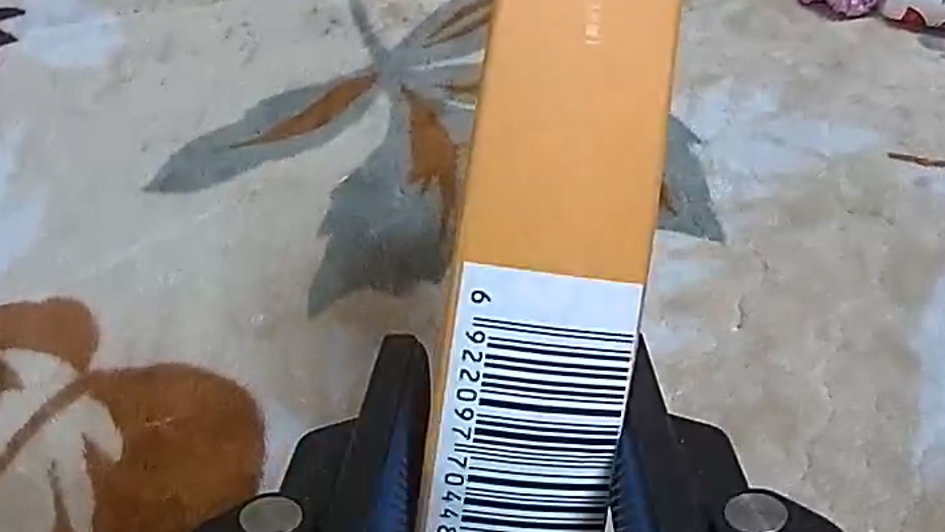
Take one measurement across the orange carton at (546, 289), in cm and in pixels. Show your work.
Real size ≈ 2.3 cm
Edges: (449, 273), (642, 305)
Size in pixels = √((642 − 449)² + (305 − 273)²) = 196 px
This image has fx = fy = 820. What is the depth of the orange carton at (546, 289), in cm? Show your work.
Depth = focal length × real size / size in pixels = 820 × 2.3 / 196 = 9.6 cm
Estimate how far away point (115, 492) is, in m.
0.142
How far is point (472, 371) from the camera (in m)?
0.093
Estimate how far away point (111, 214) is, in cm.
20.5
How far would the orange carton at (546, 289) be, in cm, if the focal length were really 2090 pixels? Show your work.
Depth = focal length × real size / size in pixels = 2090 × 2.3 / 196 = 24.5 cm
